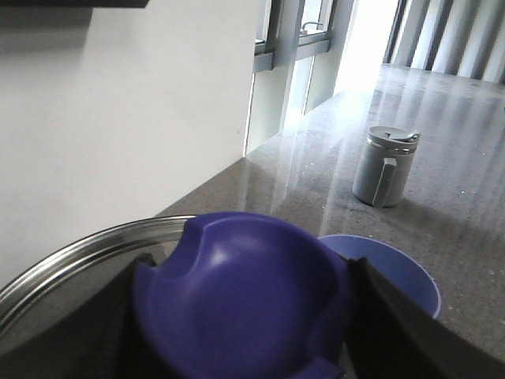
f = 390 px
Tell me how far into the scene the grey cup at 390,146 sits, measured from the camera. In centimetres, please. 63.1 cm
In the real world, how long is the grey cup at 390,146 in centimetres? 14.3 cm
